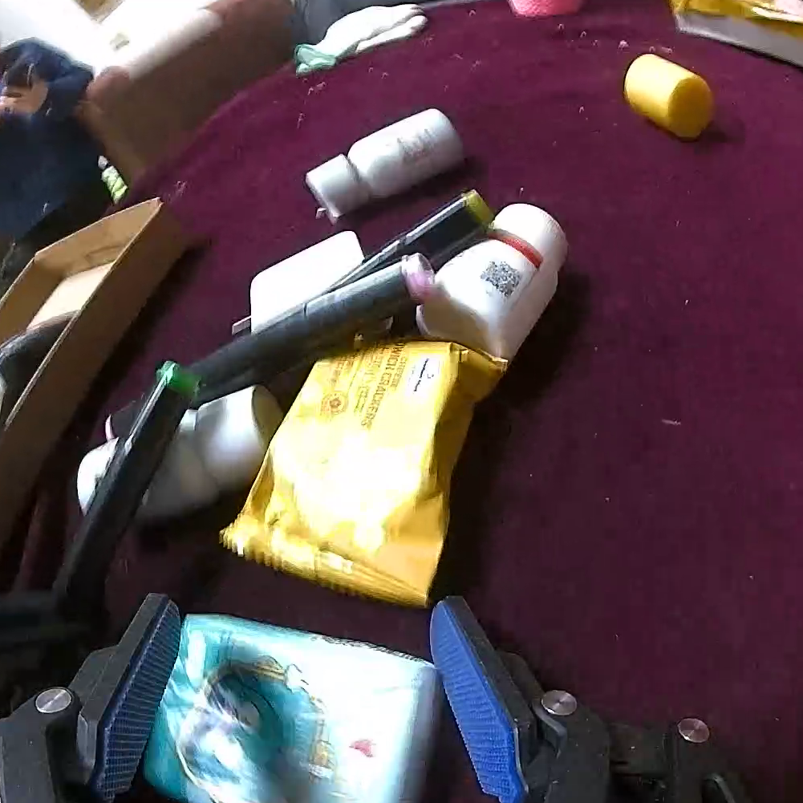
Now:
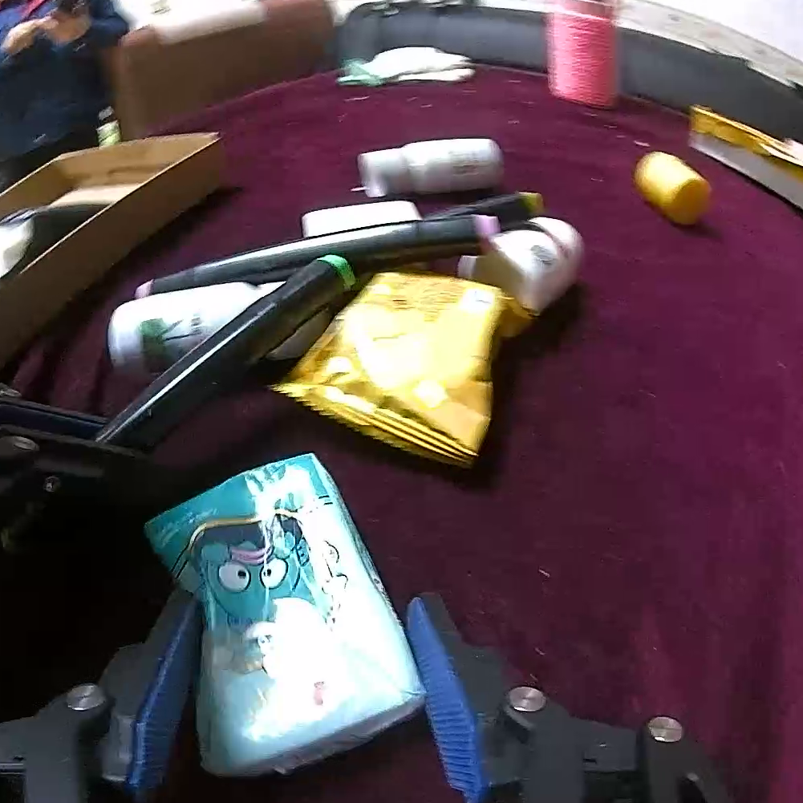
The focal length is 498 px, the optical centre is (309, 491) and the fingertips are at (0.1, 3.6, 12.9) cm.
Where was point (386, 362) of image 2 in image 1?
[320, 499]
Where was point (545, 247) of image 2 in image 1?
[504, 263]
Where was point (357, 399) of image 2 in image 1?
[298, 547]
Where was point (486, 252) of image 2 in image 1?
[426, 301]
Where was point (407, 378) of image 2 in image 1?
[341, 520]
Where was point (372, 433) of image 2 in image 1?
[322, 583]
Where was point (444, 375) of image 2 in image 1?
[385, 504]
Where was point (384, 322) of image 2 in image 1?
[316, 440]
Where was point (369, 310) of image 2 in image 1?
[300, 426]
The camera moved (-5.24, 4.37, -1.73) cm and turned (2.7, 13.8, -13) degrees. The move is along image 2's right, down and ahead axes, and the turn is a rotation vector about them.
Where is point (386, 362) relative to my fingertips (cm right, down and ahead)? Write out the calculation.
Match in image 1: (320, 499)
Lens distortion: small
Corrected for the turn = (320, 499) rotated by (-2.7, -13.8, 13) degrees = (194, 511)
Shift in x = 194 − 386 = -192 px
Pixels from centre = 194 − 309 = -115 px
Depth = (focal length × move right − pixels from centre × move ahead) / shift = (498 × (-5.24) − (-115) × (-1.73)) / (-192) = (-2609.52 − 198.95) / (-192) = -2808.47 / (-192) = 14.6 cm
Right of the camera = (x − centre x) × depth / focal length = (386 − 309) × 14.6 / 498 = 2.3 cm
Down from the camera = (y − centre y) × depth / focal length = (362 − 491) × 14.6 / 498 = -3.8 cm
Offset = (right, down, depth) − fingertips = (2.3, -3.8, 14.6) − (0.1, 3.6, 12.9) = (2.2, -7.4, 1.7) cm
Between the fingers? no
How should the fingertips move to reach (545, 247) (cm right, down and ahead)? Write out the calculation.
Match in image 1: (504, 263)
Lens distortion: too large to triangulate
Depth ≈ 15.9 cm
Right of the camera ≈ 9.1 cm
Down from the camera ≈ -9.4 cm
Offset = (right, down, depth) − fingertips = (9.1, -9.4, 15.9) − (0.1, 3.6, 12.9) = (9.0, -13.0, 3.0) cm
Between the fingers? no
